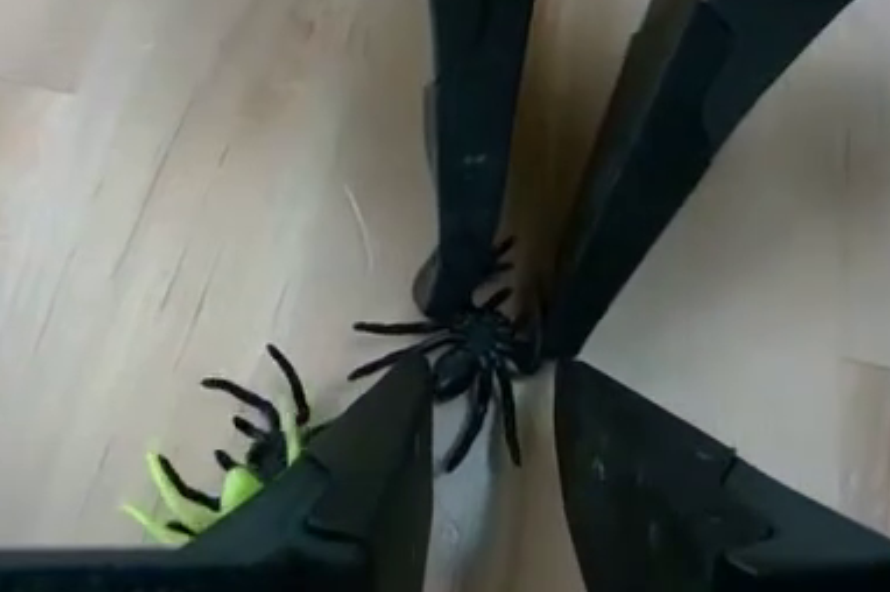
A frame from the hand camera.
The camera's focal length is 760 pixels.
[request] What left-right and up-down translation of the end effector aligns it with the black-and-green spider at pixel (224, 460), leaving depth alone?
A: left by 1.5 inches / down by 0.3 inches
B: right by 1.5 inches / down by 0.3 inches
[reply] A
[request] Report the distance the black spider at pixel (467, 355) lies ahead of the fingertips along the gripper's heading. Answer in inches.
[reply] 0.2 inches
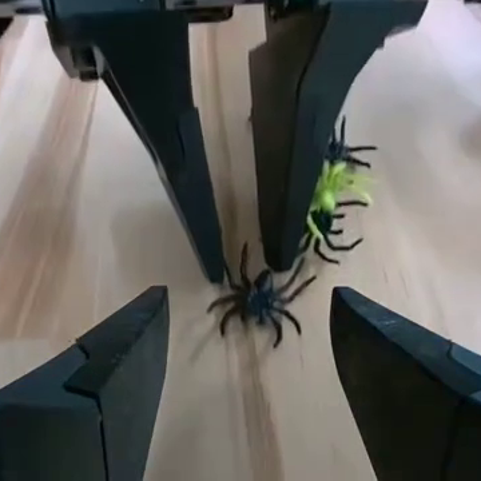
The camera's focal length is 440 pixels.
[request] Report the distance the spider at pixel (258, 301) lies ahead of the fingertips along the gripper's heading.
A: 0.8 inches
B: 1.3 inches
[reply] A
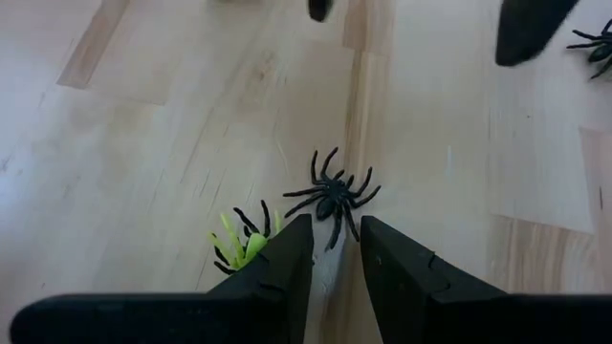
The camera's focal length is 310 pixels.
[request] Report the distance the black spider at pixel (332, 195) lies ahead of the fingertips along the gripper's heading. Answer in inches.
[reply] 0.3 inches
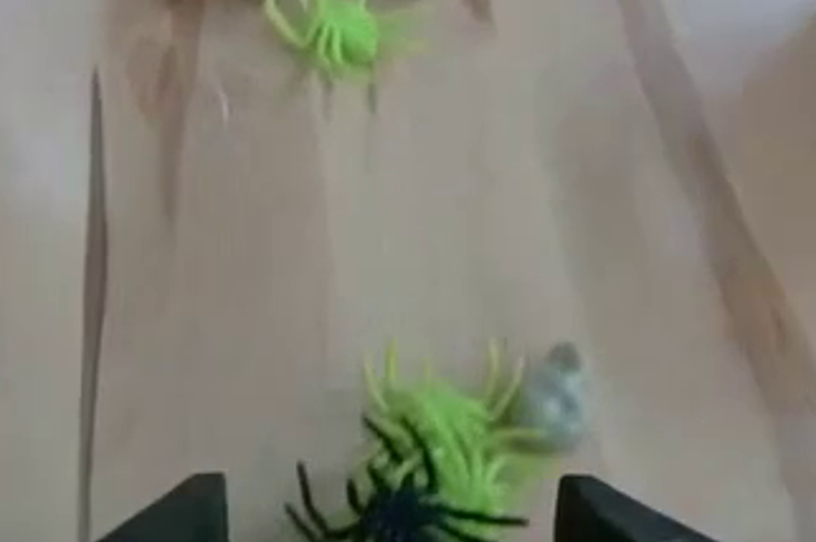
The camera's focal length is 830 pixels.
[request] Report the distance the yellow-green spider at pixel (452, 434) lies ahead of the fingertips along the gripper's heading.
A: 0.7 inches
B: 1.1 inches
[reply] B
